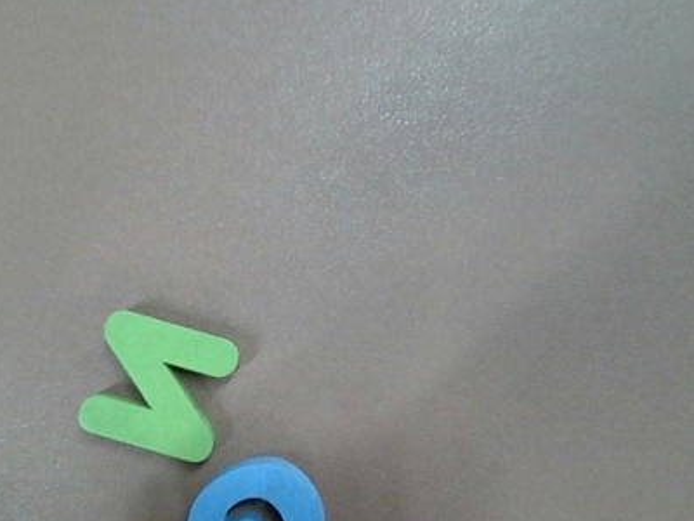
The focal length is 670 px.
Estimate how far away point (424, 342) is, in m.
0.166
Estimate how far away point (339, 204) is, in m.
0.166
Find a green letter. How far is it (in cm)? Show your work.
Position in the image: (170, 428)
Edge pixels: (141, 446), (177, 325)
Span in pixels = √((177 - 141)² + (446 - 325)²) = 126 px
True span ≈ 2.9 cm
Distance from the camera = focal length × true span / span in pixels = 670 × 2.9 / 126 = 15.4 cm
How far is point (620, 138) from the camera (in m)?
0.169
